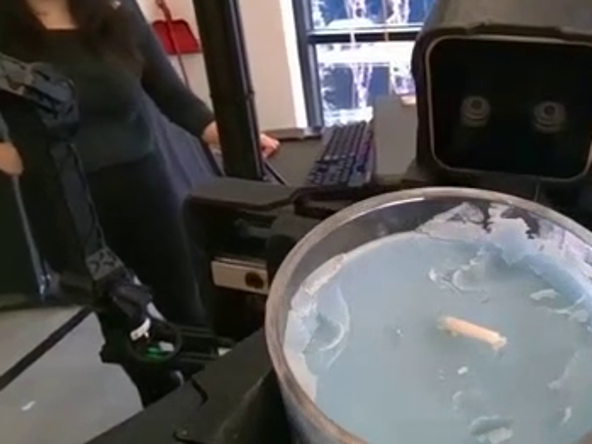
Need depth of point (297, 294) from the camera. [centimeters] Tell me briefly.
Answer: Measured from the camera, point (297, 294) is 8.5 cm away.
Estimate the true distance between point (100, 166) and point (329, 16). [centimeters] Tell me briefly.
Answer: The distance separating point (100, 166) and point (329, 16) is roughly 228.2 cm.
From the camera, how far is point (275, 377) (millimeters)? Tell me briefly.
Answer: In camera coordinates, point (275, 377) has a depth of 78 mm.
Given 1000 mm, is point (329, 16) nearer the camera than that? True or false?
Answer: False
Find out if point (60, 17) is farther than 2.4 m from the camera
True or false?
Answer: False
